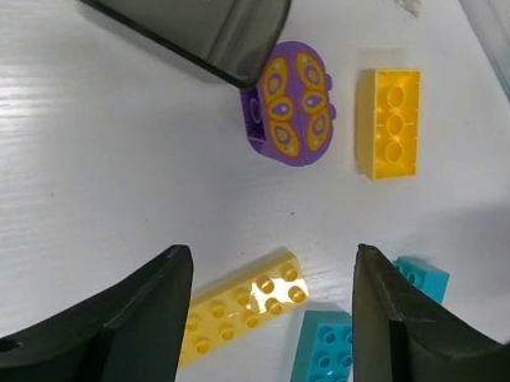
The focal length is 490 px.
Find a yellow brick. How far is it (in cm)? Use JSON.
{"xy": [243, 304], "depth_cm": 28.3}
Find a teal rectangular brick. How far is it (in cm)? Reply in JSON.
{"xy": [323, 356], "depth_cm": 30.0}
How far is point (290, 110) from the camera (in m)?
0.249
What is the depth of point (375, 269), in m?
0.120
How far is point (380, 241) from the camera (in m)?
0.325
